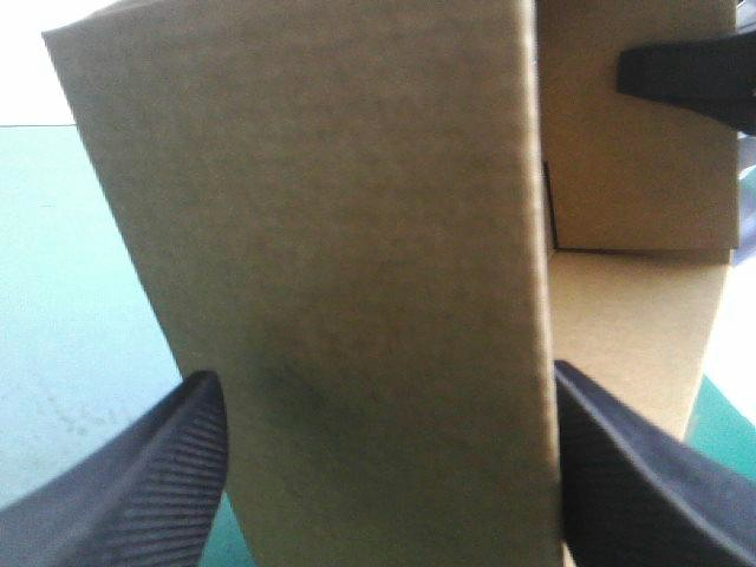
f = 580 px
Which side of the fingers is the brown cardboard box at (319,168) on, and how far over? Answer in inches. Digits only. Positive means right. -0.4
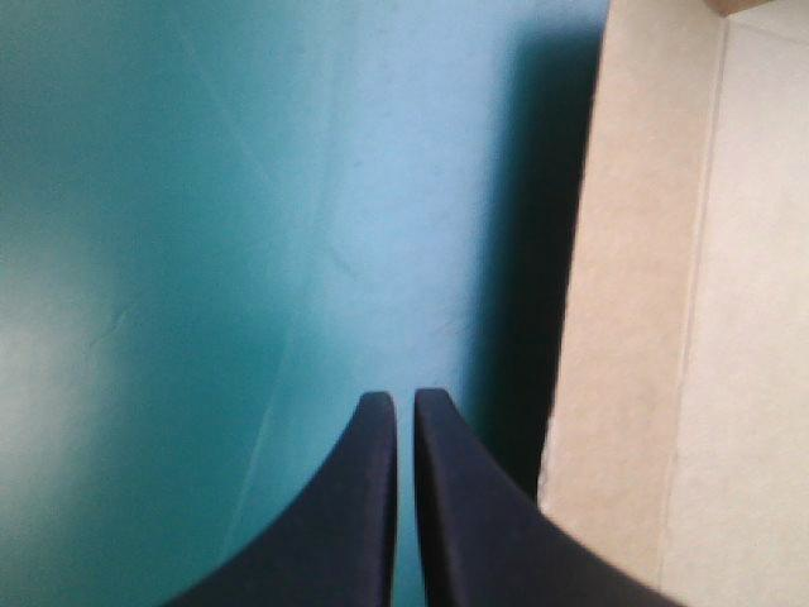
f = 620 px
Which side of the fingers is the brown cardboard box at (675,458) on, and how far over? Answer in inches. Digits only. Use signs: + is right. +5.0
